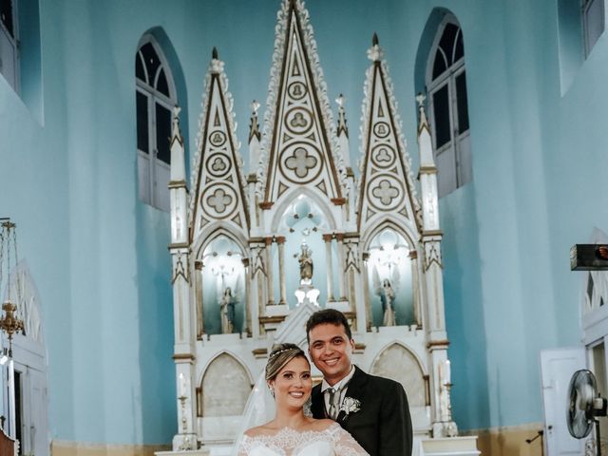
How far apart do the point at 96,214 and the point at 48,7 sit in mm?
2555

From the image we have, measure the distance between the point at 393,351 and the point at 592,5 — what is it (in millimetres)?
4650

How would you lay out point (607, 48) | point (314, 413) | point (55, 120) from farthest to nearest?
point (55, 120) > point (607, 48) > point (314, 413)

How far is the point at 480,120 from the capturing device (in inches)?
562

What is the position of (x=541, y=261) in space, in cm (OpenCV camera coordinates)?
(282, 40, 1306)

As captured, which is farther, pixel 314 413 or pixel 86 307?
pixel 86 307

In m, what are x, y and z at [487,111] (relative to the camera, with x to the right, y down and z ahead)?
(2.37, -1.50, 14.15)

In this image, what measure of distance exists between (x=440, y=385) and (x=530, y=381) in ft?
3.52

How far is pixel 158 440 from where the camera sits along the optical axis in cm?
1395

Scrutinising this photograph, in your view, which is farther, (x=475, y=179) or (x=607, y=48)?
(x=475, y=179)

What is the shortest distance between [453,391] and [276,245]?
3.07 m

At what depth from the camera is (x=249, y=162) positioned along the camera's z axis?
14.3m

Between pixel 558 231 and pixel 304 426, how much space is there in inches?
323

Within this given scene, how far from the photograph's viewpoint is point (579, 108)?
11688mm

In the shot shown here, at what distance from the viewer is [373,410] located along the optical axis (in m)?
5.05

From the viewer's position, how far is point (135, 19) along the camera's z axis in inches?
590

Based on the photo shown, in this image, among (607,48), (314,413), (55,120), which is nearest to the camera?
(314,413)

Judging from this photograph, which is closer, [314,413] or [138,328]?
[314,413]

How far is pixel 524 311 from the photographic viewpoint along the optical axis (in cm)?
1329

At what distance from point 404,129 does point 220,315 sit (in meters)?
3.91

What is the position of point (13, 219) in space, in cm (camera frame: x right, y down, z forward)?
(-290, -8, 1097)

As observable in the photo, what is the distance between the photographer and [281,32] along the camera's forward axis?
14195 mm

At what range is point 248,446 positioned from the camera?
496 cm
